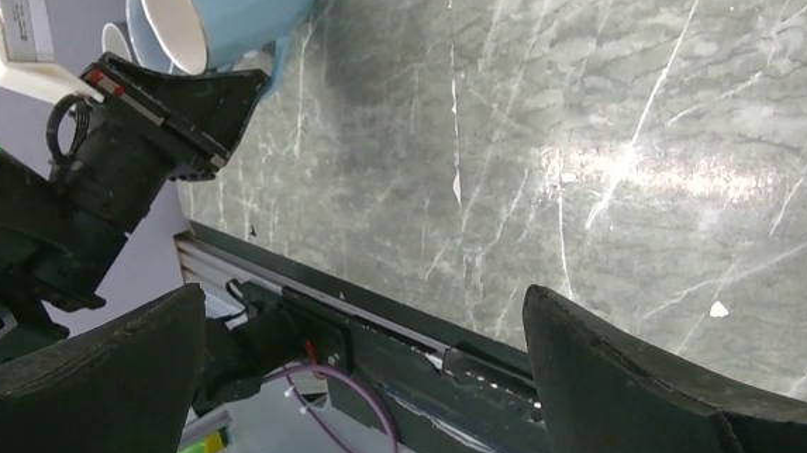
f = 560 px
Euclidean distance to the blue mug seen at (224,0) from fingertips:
30 cm.
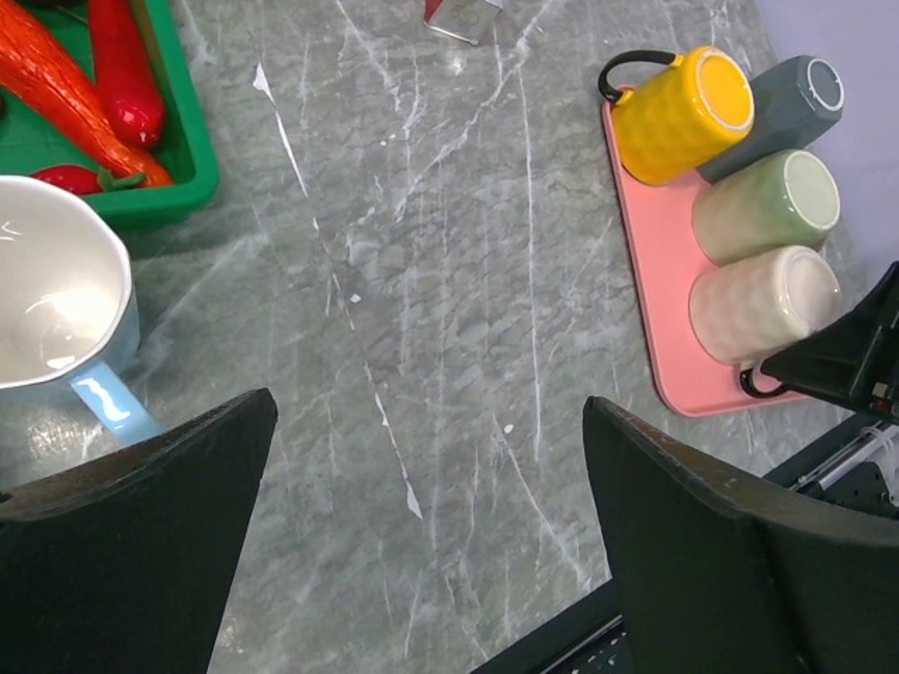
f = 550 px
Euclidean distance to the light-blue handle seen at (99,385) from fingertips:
14 cm.
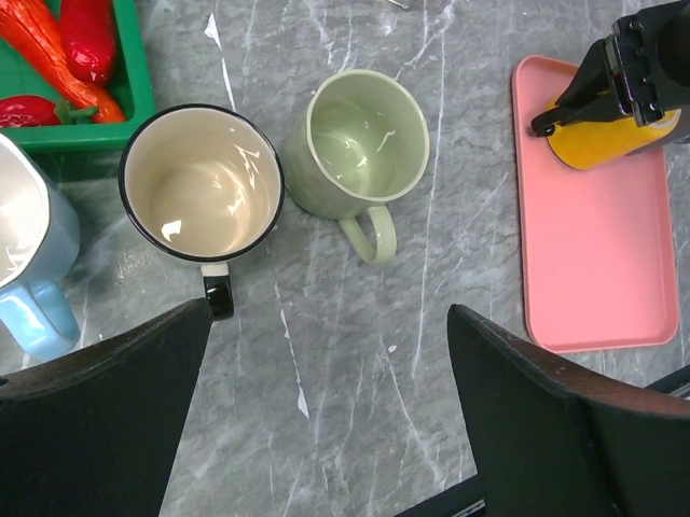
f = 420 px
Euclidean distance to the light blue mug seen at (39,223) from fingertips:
14 cm.
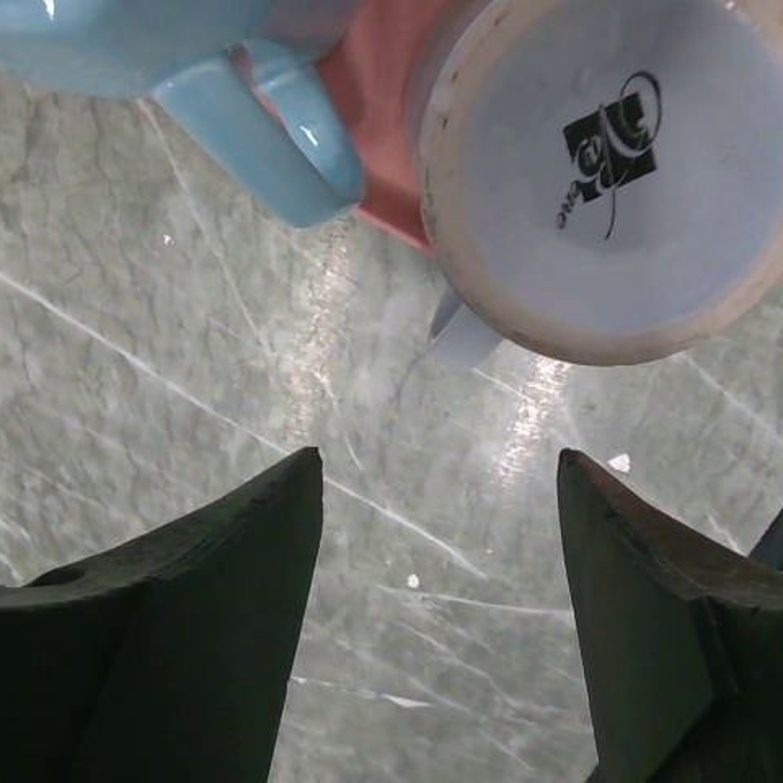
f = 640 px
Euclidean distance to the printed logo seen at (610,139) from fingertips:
8 cm.
